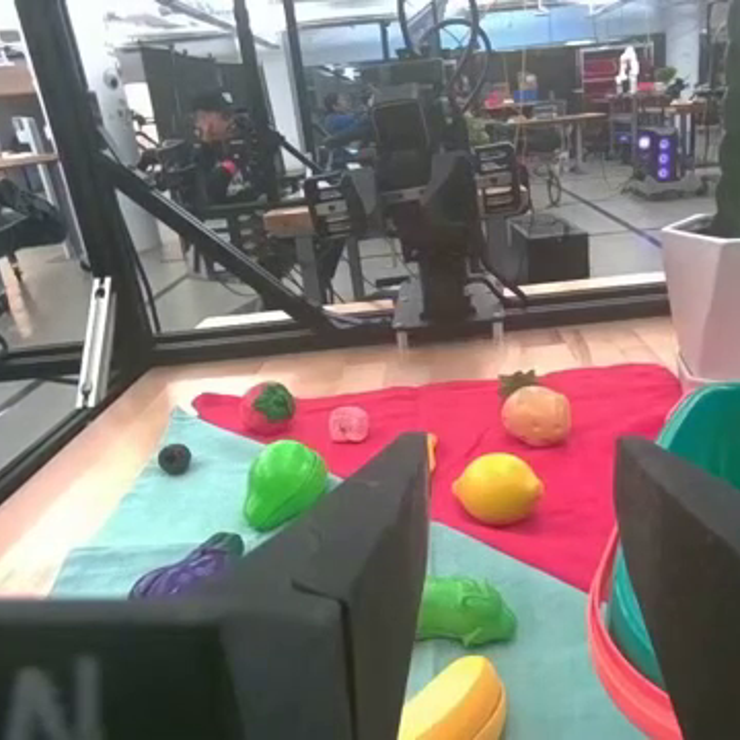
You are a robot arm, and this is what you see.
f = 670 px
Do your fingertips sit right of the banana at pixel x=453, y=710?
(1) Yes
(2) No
1
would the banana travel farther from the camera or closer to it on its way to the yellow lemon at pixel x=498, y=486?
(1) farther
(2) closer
1
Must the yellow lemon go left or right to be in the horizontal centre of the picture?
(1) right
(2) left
2
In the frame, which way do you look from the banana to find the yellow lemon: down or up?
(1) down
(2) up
2
